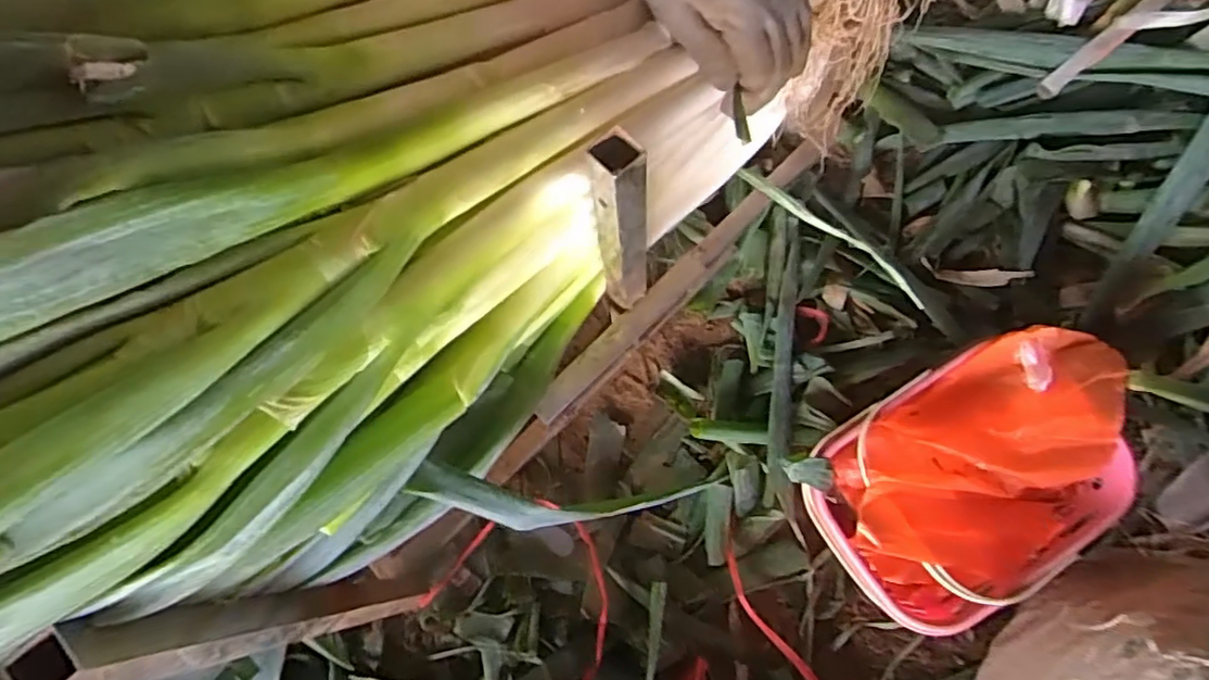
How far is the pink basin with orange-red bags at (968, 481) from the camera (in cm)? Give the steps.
Edge pixels: (833, 555), (1129, 369)
Physical size ≈ 34.3 cm
Apparent size = √((1129 − 833)² + (555 − 369)²) = 350 px
Focal length ≈ 690 px
Distance = focal length × physical size ÷ apparent size = 690 × 34.3 ÷ 350 = 67.6 cm
